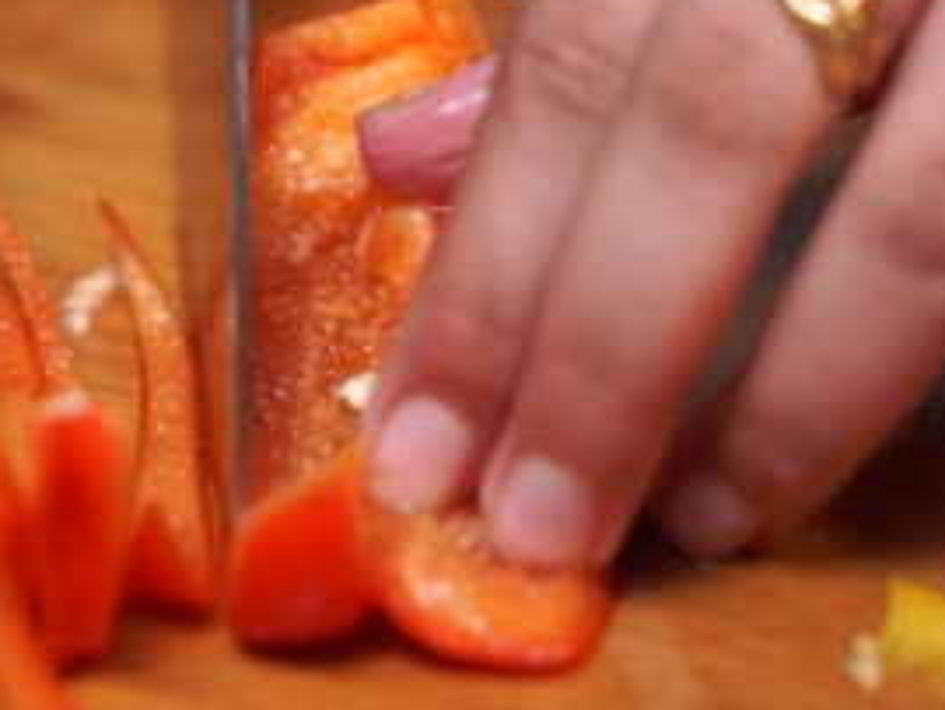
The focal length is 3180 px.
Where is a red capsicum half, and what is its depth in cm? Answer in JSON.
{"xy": [348, 337], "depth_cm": 35.3}
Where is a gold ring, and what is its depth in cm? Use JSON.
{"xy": [827, 15], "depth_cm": 30.3}
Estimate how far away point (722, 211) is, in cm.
30.2
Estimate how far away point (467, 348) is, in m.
0.32
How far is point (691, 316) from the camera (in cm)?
30.5
